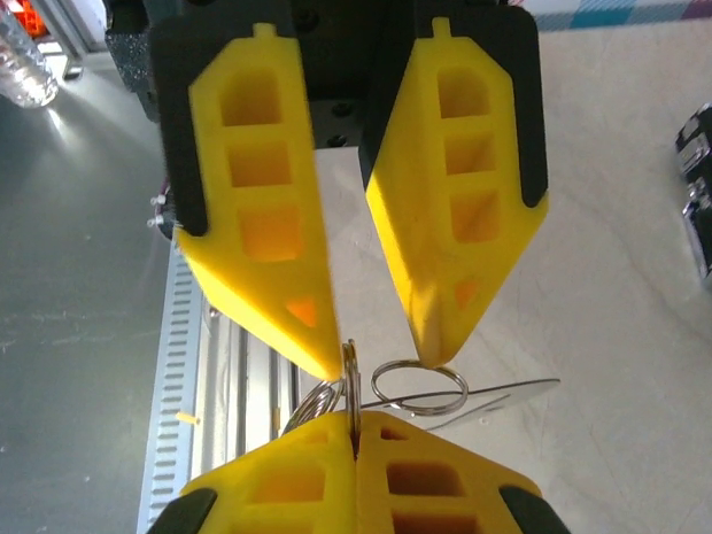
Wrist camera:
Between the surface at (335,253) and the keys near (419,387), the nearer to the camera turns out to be the keys near (419,387).
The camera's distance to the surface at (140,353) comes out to 43.6 cm.
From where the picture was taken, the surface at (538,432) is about 39.7 cm away.
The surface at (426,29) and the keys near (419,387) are 36.8 cm apart.
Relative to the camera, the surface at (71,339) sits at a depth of 44.2 cm.
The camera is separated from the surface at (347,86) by 12.2 cm.
